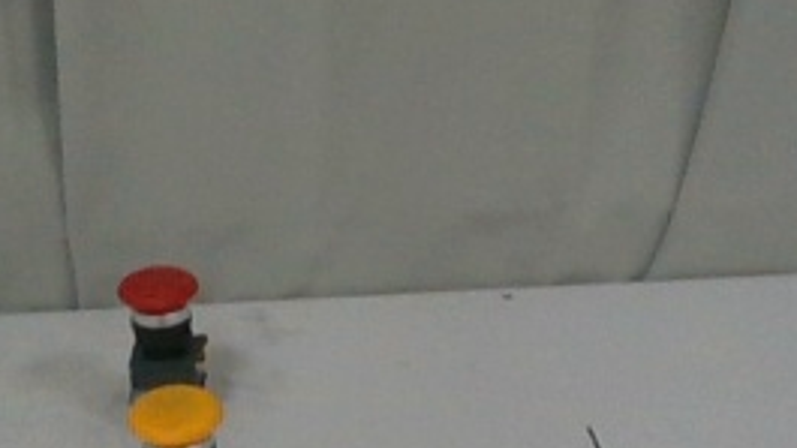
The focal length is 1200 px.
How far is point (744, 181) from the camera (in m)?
0.665
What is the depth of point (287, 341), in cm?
66.5
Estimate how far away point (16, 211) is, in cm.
65.4
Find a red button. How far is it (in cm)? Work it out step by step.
Location: (157, 290)
Opposite edges: (118, 290), (196, 290)
Span in the image = 196 - 118 = 78 px
Real span ≈ 3.7 cm
Depth = focal length × real span / span in the image = 1200 × 3.7 / 78 = 56.9 cm
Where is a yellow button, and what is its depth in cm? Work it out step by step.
Location: (172, 419)
Opposite edges: (130, 417), (221, 417)
Span in the image = 221 - 130 = 91 px
Real span ≈ 3.5 cm
Depth = focal length × real span / span in the image = 1200 × 3.5 / 91 = 46.2 cm
